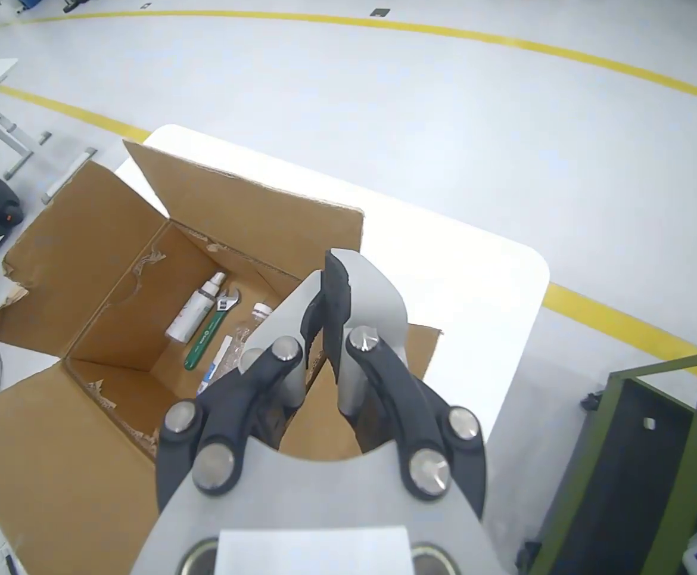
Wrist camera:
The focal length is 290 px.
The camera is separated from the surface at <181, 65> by 190 cm.
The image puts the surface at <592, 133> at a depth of 127 cm.
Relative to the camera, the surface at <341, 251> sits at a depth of 12 cm.
